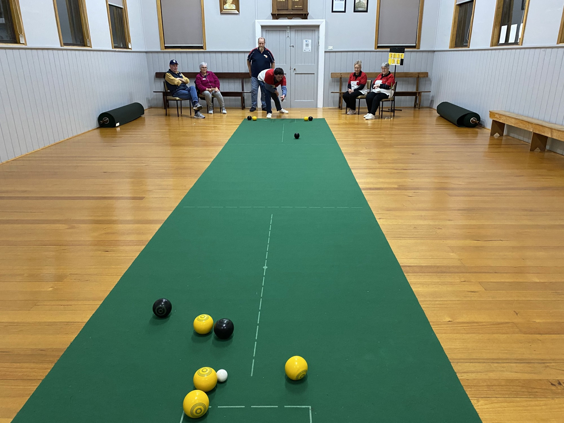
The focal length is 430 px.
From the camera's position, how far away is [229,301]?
2371 millimetres

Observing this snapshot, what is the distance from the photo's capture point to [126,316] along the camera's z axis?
7.47 feet

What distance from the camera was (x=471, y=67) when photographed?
8.76m

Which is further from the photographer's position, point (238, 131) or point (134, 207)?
point (238, 131)

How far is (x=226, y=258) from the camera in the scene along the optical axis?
113 inches

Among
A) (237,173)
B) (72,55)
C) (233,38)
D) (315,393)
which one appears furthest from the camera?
(233,38)

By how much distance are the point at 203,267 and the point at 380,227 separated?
1.46 metres

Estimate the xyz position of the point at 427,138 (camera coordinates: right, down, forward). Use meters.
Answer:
(2.41, -1.21, 7.09)

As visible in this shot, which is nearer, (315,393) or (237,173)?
(315,393)

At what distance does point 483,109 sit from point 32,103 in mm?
7686

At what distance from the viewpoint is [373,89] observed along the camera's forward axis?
31.2 feet

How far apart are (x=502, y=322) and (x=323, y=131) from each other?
5780 mm

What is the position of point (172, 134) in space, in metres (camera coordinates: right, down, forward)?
(-1.92, -1.34, 7.51)

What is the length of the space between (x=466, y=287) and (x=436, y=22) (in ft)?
32.9

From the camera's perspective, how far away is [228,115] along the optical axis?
9.88 m

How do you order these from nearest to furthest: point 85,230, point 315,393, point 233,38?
point 315,393
point 85,230
point 233,38

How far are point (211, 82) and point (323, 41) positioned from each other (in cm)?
302

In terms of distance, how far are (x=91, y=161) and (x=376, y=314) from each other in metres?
4.66

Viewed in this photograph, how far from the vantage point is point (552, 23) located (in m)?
5.99

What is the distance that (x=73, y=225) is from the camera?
3.51m

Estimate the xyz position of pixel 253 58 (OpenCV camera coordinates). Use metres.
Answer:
(-0.66, -3.53, 9.89)

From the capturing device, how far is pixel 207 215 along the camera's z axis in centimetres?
368

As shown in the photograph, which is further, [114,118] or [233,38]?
[233,38]
